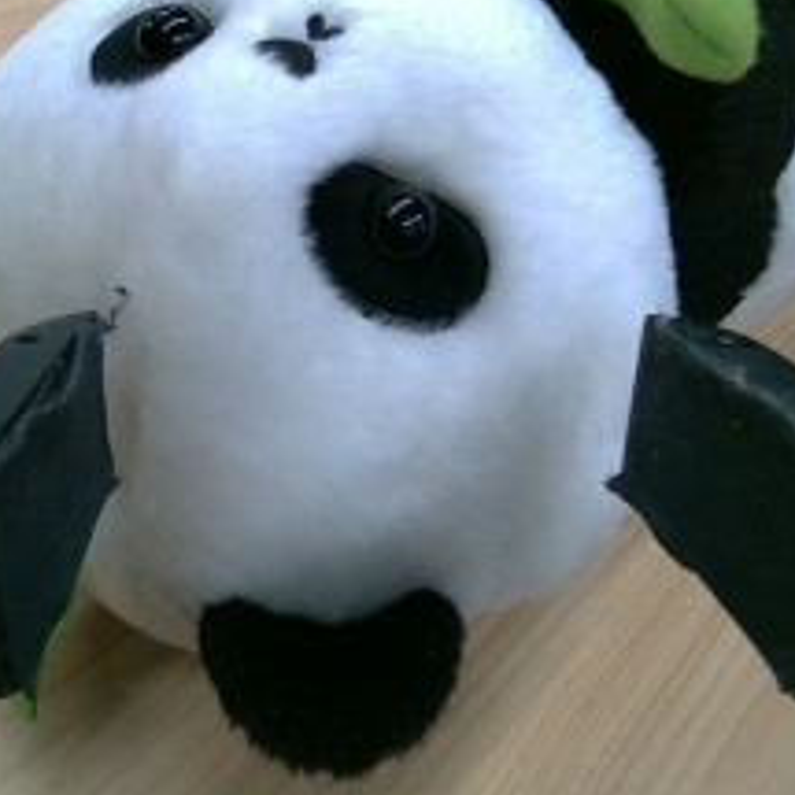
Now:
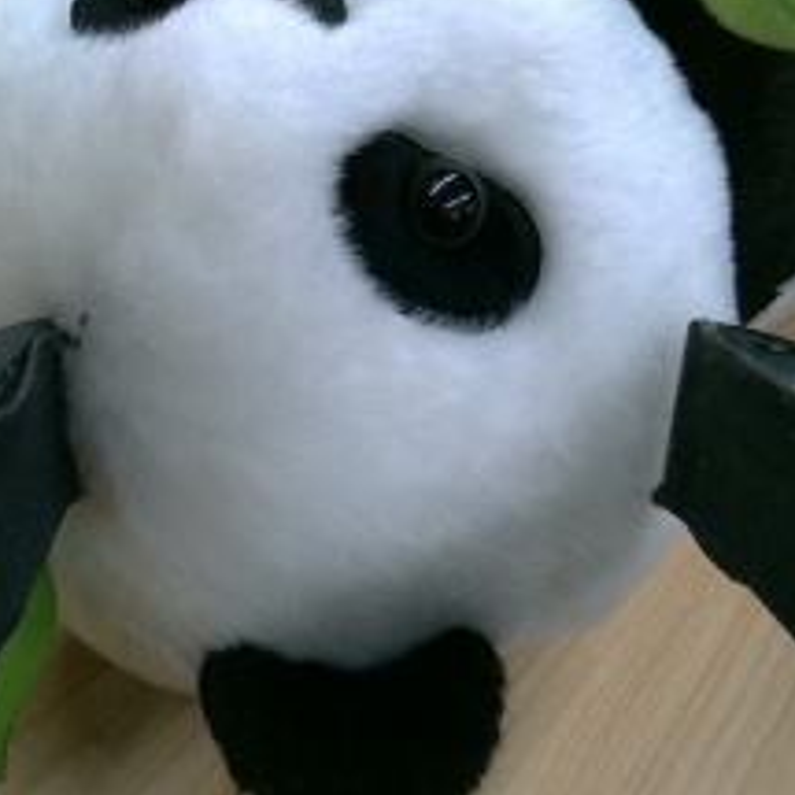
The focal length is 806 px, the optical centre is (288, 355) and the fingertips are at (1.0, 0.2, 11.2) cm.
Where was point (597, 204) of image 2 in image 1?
[534, 221]
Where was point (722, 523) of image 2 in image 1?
[672, 510]
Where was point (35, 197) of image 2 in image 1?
[58, 222]
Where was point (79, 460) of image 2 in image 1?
[112, 447]
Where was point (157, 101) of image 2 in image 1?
[156, 143]
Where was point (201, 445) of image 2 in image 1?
[194, 428]
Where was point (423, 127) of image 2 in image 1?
[383, 158]
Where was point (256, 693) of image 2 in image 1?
[243, 637]
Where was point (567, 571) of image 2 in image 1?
[516, 539]
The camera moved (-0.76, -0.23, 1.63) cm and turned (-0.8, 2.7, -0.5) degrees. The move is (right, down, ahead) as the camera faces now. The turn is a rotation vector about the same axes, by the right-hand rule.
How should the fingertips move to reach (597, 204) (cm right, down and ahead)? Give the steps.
In image 1: (534, 221)
Lens distortion: small
Corrected for the turn = (534, 221) rotated by (0.8, -2.7, 0.5) degrees = (495, 213)
Disparity in x = 495 - 597 = -102 px
Pixels from centre = 495 - 288 = 207 px
Depth = (focal length * move right - pixels from centre * move ahead) / disparity = (806 * (-0.76) - 207 * 1.63) / (-102) = (-612.56 - 337.41) / (-102) = -949.97 / (-102) = 9.3 cm
Right of the camera = (x - centre x) * depth / focal length = (597 - 288) * 9.3 / 806 = 3.6 cm
Down from the camera = (y - centre y) * depth / focal length = (204 - 355) * 9.3 / 806 = -1.7 cm
Offset = (right, down, depth) - fingertips = (3.6, -1.7, 9.3) - (1.0, 0.2, 11.2) = (2.6, -1.9, -1.9) cm
Is that point where the fingertips would close? no
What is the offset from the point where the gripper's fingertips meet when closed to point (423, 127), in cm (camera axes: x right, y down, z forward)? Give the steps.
In image 1: (383, 158)
Lens distortion: small
Corrected for the turn = (383, 158) rotated by (0.8, -2.7, 0.5) degrees = (347, 148)
Disparity in x = 347 - 423 = -76 px
Pixels from centre = 347 - 288 = 59 px
Depth = (focal length * move right - pixels from centre * move ahead) / disparity = (806 * (-0.76) - 59 * 1.63) / (-76) = (-612.56 - 96.17) / (-76) = -708.73 / (-76) = 9.3 cm
Right of the camera = (x - centre x) * depth / focal length = (423 - 288) * 9.3 / 806 = 1.6 cm
Down from the camera = (y - centre y) * depth / focal length = (127 - 355) * 9.3 / 806 = -2.6 cm
Offset = (right, down, depth) - fingertips = (1.6, -2.6, 9.3) - (1.0, 0.2, 11.2) = (0.6, -2.8, -1.9) cm
Is that point where the fingertips would close? no
